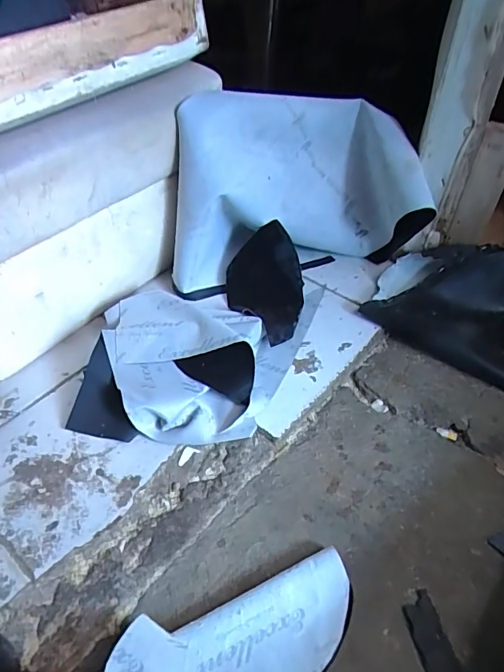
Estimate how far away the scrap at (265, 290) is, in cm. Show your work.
Endpoints: (271, 220), (270, 346)
Actual size ≈ 20.3 cm
Apparent size = √((271 − 270)² + (346 − 220)²) = 126 px
Focal length ≈ 470 px
Distance from the camera = focal length × actual size ÷ apparent size = 470 × 20.3 ÷ 126 = 75.7 cm
